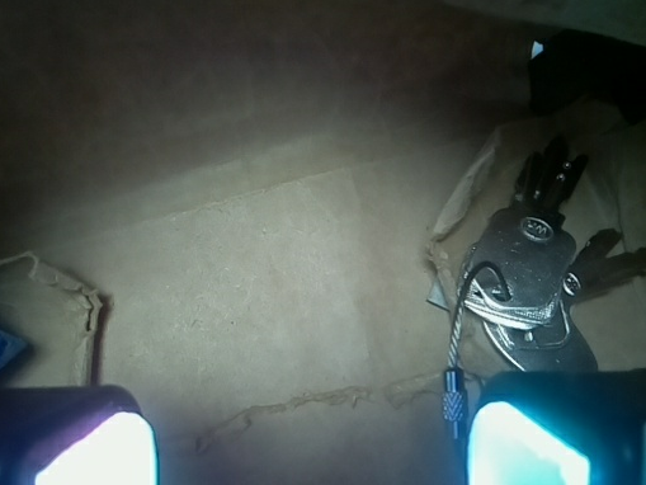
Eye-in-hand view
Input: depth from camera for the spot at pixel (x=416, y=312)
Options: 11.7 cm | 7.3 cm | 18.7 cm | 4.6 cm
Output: 11.7 cm
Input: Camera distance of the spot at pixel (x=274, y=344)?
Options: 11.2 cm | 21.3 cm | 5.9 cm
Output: 11.2 cm
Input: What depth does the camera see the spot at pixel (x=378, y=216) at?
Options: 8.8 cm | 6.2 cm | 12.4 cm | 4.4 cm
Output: 12.4 cm
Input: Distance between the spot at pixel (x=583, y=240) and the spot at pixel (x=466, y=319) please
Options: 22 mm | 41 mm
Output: 41 mm
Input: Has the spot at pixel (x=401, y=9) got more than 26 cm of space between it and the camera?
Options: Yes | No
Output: No
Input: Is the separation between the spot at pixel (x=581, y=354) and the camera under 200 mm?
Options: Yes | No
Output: Yes
